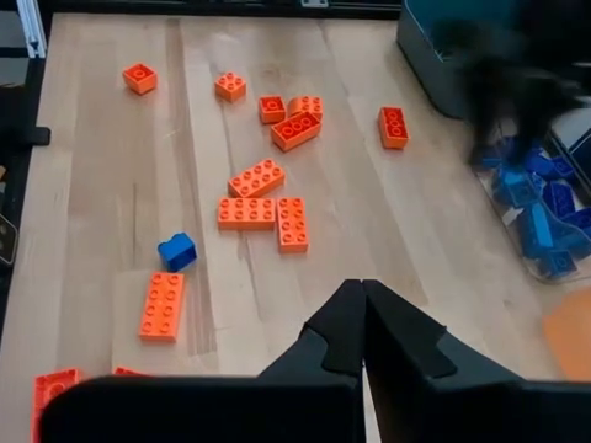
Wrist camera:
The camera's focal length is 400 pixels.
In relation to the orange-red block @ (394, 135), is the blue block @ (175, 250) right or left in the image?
Left
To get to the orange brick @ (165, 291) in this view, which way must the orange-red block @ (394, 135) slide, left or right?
Left
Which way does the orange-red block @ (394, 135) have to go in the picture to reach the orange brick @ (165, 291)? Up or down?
Down
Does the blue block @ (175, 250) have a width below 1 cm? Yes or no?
No
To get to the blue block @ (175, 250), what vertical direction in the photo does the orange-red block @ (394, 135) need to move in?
Down
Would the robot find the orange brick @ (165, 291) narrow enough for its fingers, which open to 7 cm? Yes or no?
Yes
